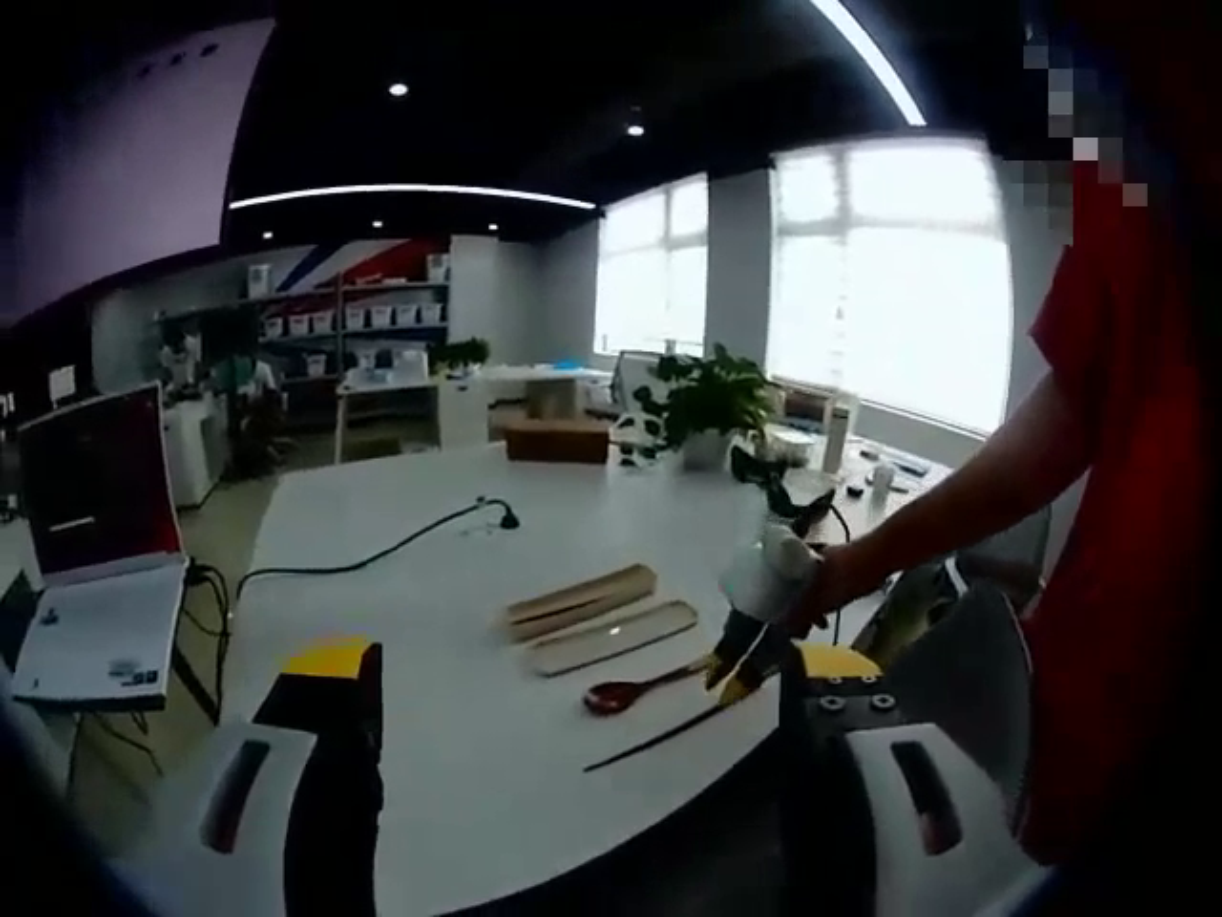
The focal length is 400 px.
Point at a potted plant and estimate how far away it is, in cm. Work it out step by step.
Location: (718, 400)
Opposite edges: (667, 355), (734, 434)
Size in pixels = √((734 − 667)² + (434 − 355)²) = 104 px
True size ≈ 30.3 cm
Depth = focal length × true size / size in pixels = 400 × 30.3 / 104 = 116.5 cm
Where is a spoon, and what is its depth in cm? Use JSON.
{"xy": [608, 698], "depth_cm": 37.9}
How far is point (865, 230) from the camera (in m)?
1.950
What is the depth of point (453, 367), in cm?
337.5
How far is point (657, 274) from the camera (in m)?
3.926
